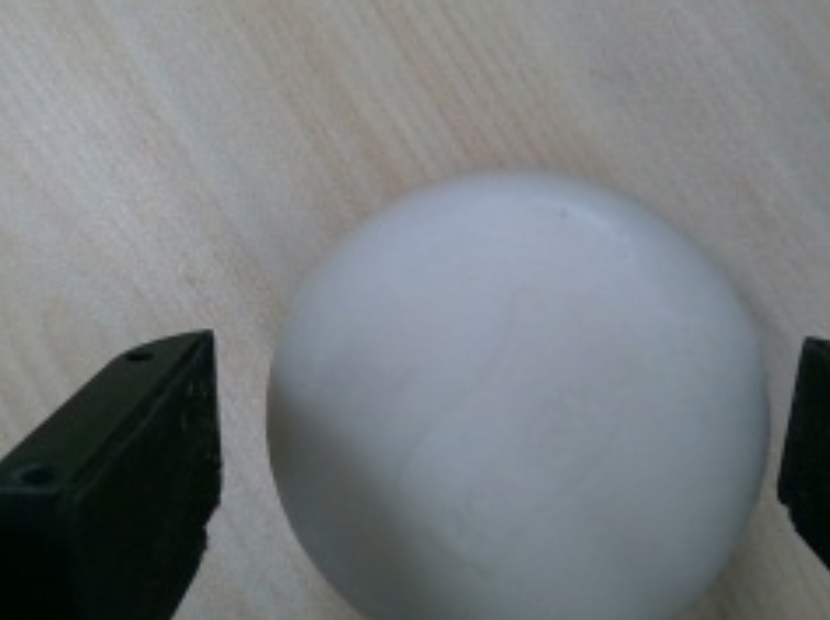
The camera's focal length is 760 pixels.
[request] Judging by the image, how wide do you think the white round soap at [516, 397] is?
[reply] 63 millimeters.
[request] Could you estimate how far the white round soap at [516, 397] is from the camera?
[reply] 93 millimeters.
